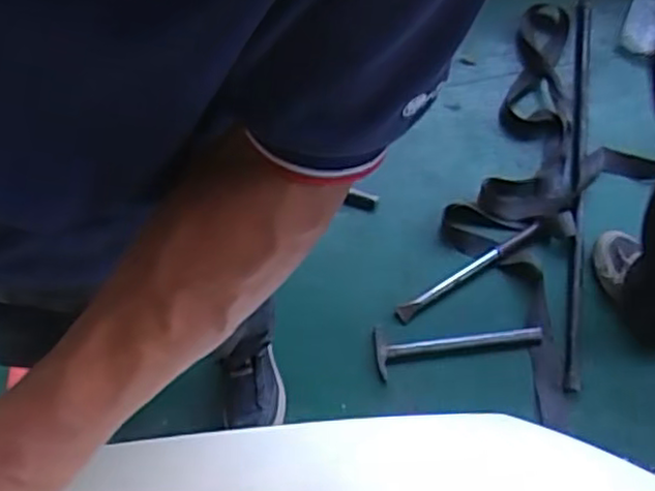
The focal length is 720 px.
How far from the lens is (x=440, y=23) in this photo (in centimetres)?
32.2

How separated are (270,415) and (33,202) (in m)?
0.95

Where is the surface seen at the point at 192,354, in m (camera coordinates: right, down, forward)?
(-0.073, 0.059, 0.391)

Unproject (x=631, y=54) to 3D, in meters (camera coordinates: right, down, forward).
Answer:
(0.718, -0.452, 1.677)

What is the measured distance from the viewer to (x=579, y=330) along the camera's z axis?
1.38 metres

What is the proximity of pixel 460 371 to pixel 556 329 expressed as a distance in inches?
8.47

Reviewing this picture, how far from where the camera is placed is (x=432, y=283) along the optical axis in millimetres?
1407

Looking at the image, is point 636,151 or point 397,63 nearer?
point 397,63

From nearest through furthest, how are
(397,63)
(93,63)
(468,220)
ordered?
(93,63) → (397,63) → (468,220)

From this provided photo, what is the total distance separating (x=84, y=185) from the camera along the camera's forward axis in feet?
1.24

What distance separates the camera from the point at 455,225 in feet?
4.79

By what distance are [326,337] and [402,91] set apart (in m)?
1.07

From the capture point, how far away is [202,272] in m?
0.38

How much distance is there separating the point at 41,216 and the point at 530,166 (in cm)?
128.6

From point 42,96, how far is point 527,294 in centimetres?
121.1

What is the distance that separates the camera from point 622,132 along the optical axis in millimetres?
1563

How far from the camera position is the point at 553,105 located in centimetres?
160.6

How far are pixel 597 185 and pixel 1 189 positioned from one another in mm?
1311

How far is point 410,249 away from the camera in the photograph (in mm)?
1434

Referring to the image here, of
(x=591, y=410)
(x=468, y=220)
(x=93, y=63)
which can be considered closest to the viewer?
(x=93, y=63)

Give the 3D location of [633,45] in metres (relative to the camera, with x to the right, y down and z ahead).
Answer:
(0.727, -0.474, 1.686)

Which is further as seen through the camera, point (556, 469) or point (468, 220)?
point (468, 220)
